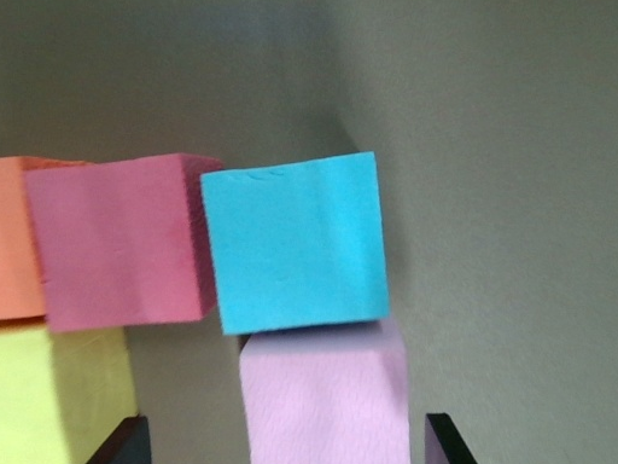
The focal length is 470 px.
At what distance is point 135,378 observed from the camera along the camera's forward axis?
0.237 metres

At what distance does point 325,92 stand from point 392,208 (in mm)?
62

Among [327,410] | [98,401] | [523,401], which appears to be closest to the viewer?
[327,410]

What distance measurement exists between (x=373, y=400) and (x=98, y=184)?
0.122 meters

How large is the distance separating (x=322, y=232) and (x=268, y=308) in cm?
3.3

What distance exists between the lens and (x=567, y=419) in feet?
0.731

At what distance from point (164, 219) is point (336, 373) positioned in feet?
0.263

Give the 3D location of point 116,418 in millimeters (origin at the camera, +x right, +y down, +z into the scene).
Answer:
(-90, 87, 215)

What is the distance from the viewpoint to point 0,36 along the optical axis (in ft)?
0.735

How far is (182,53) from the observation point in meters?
0.218

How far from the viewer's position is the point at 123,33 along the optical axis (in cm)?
22.0

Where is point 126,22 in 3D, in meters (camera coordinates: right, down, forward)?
(-0.084, -0.096, 0.219)

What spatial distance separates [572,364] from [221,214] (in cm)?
18.2

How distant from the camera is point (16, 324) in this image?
185 mm

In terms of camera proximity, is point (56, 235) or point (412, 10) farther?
point (412, 10)

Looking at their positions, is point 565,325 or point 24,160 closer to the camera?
point 24,160

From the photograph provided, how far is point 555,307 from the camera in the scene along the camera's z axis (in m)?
0.218

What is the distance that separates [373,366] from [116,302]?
95mm

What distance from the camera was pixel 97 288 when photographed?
170 mm

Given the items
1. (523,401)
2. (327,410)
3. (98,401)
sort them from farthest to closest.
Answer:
(523,401) → (98,401) → (327,410)

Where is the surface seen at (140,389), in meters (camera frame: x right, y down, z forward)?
(-0.086, 0.081, 0.237)

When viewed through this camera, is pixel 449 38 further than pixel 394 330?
Yes

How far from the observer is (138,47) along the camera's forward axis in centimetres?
22.0
